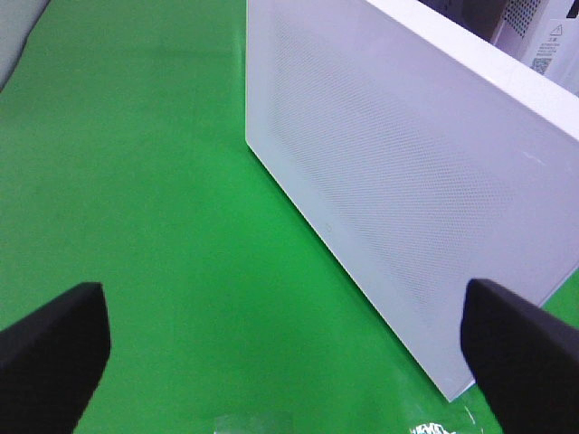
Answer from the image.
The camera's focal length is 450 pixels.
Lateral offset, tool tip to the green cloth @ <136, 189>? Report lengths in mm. 164 millimetres left
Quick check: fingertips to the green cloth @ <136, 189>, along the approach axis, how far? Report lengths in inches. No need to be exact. about 15 inches
